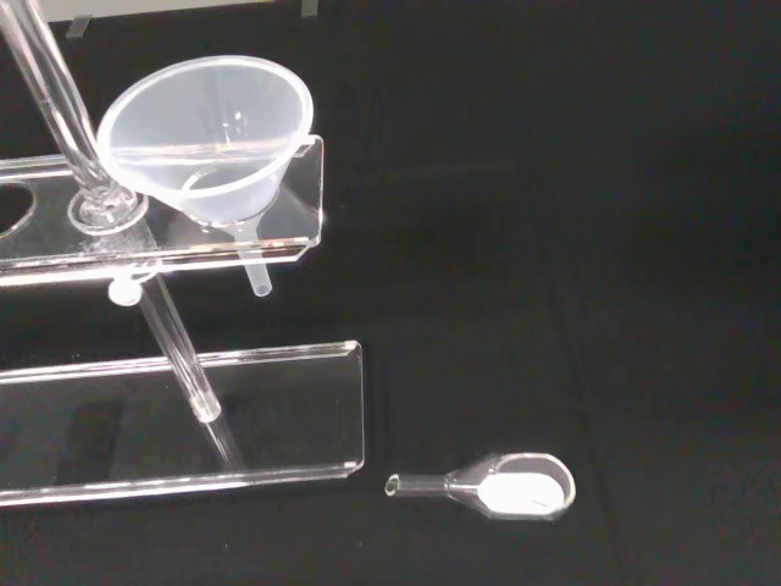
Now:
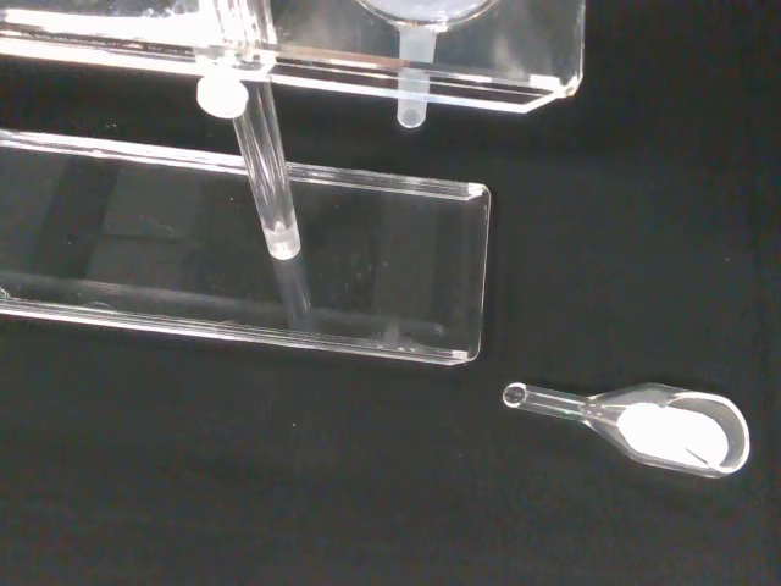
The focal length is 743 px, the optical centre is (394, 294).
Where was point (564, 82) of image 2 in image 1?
[310, 238]
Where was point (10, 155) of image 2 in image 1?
[1, 390]
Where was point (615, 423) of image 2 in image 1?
[475, 491]
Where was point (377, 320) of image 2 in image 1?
[285, 454]
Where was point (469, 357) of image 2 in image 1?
[357, 465]
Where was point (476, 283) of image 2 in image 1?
[359, 412]
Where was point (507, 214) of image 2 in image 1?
[377, 359]
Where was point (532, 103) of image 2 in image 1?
[299, 253]
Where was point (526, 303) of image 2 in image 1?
[399, 419]
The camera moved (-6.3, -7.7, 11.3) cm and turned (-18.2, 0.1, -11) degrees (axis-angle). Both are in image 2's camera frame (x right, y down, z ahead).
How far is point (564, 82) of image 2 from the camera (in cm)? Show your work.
Same point in image 1: (310, 238)
Lens distortion: small
Without the rotation = (310, 238) rotated by (18.2, -0.1, 11) degrees = (339, -30)
Disparity in x = 339 − 564 = -225 px
Pixels from centre = 339 − 394 = -55 px
Depth = (focal length × move right − pixels from centre × move ahead) ÷ disparity = (743 × (-6.3) − (-55) × 11.3) ÷ (-225) = (-4680.9 − (-621.5)) ÷ (-225) = -4059.4 ÷ (-225) = 18.0 cm
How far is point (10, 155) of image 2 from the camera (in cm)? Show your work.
Same point in image 1: (1, 390)
Lens distortion: small
Without the rotation = (1, 390) rotated by (18.2, -0.1, 11) degrees = (1, 73)
Disparity in y = 73 − 155 = -82 px
Pixels from centre = 73 − 294 = -221 px
Depth = (focal length × move down − pixels from centre × move ahead) ÷ disparity = (743 × (-7.7) − (-221) × 11.3) ÷ (-82) = (-5721.1 − (-2497.3)) ÷ (-82) = -3223.8 ÷ (-82) = 39.3 cm
